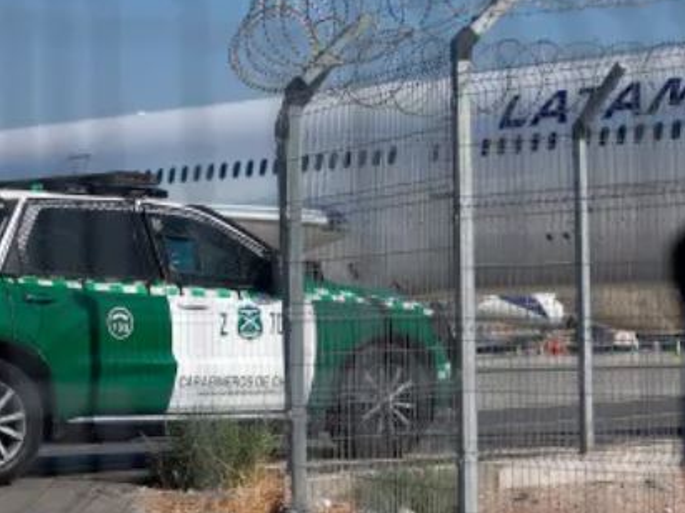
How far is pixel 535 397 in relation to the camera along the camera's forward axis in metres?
15.8

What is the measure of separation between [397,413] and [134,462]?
8902 millimetres

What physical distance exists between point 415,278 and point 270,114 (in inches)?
38.9

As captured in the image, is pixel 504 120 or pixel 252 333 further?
pixel 252 333

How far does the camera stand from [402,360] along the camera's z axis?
55.8 ft

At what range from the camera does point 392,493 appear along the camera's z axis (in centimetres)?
1663

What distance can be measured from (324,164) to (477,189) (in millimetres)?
2780

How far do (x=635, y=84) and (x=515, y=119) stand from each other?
133 cm

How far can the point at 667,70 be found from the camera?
1239 cm

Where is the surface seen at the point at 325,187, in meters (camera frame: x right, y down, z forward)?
(-0.08, -0.32, 17.99)

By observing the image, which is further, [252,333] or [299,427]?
[252,333]

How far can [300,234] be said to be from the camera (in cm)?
1805

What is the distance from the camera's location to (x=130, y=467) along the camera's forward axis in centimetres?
2498

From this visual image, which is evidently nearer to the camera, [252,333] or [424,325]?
[424,325]

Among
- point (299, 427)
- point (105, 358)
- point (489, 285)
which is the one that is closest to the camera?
point (489, 285)

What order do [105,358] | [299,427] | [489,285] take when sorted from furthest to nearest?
[105,358], [299,427], [489,285]

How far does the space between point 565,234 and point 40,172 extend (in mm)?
7287

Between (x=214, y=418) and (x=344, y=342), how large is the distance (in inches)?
158

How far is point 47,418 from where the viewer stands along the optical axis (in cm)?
2138

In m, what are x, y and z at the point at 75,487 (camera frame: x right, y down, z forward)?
(-1.50, 1.30, 21.79)

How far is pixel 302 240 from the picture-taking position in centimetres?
1813

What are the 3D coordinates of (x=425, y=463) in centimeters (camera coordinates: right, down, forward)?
(35, 87, 1621)

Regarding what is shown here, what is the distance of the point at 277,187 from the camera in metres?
19.3
